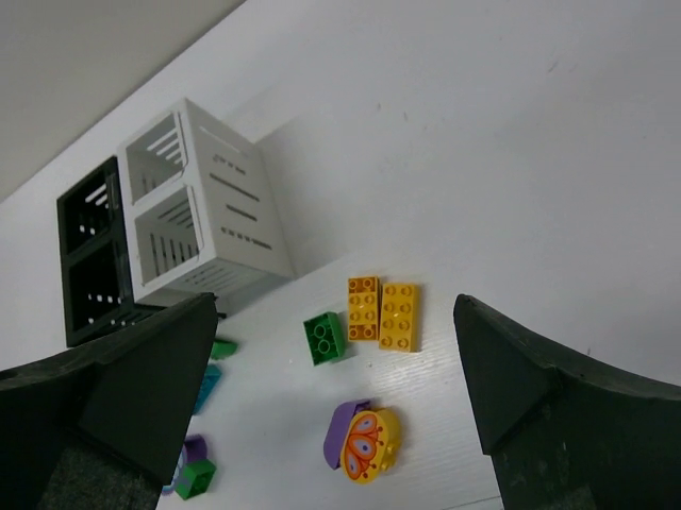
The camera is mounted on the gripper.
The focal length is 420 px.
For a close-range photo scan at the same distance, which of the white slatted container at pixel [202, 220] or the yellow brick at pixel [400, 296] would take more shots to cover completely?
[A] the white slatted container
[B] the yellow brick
[A]

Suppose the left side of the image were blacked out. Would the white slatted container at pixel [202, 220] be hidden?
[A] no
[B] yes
[B]

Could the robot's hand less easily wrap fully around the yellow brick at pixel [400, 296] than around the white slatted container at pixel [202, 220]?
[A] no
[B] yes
[A]

